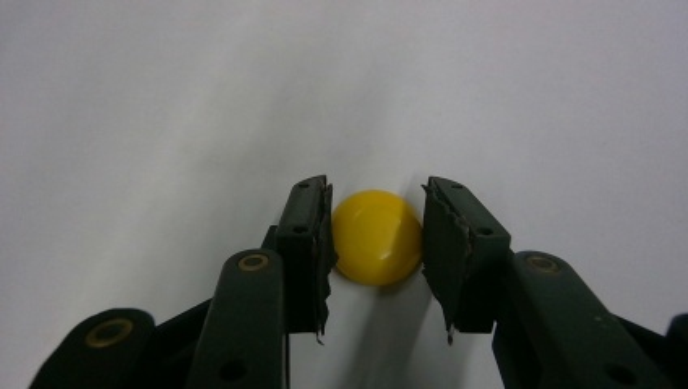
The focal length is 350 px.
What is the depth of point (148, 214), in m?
0.12
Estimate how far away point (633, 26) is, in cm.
12.8
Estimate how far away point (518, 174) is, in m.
0.12
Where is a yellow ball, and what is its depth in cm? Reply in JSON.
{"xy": [375, 226], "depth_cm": 9.1}
